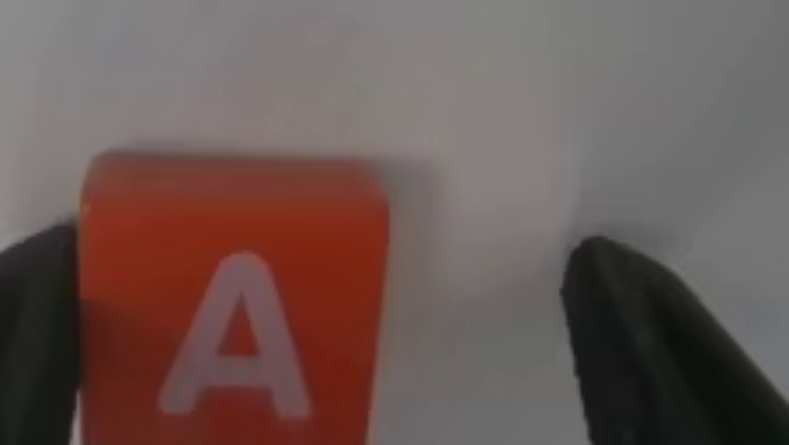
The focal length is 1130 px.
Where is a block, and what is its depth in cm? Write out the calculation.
Pixel: (227, 241)
Edge pixels: (81, 304), (380, 314)
Size in pixels = sqrt((380 - 81)**2 + (314 - 304)**2) = 299 px
Physical size ~ 3.0 cm
Distance from the camera = focal length * physical size / size in pixels = 1130 * 3.0 / 299 = 11.3 cm
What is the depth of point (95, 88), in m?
0.12
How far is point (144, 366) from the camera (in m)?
0.12
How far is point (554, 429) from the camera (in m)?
0.14
